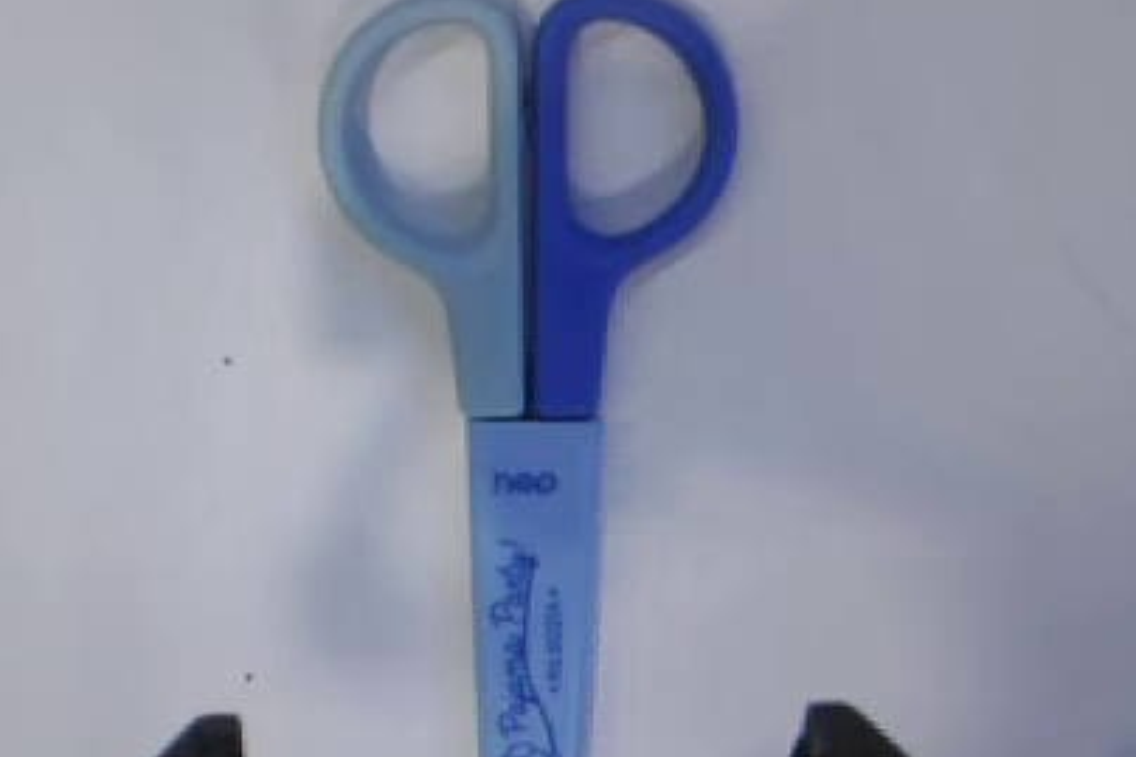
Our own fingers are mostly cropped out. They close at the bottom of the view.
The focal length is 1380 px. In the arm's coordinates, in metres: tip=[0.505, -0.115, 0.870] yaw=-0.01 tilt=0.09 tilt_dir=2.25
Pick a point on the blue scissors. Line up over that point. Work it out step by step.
Blue scissors: at (527, 285)
Going straight down, the gripper lands at: (529, 459)
Error right in the picture ~ 0.000 m
Error up in the picture ~ 0.022 m
Picture right, in the arm's axes = (cos(yaw), sin(yaw)) = (cos(-0.01), sin(-0.01)) = (1.000, -0.010)
Picture up, in the arm's axes = (-sin(yaw), cos(yaw)) = (0.010, 1.000)
Move = error right * picture right + error up * picture up = 0.000 * (1.000, -0.010) + 0.022 * (0.010, 1.000) = (0.000, 0.022) m
New position = tip + move = (0.505, -0.115) + (0.000, 0.022) = (0.505, -0.093) m
Distance to move = sqrt(0.000**2 + 0.022**2) = 0.022 m
Already lined up (within 0.02 m)? 0.022 >= 0.02, so no
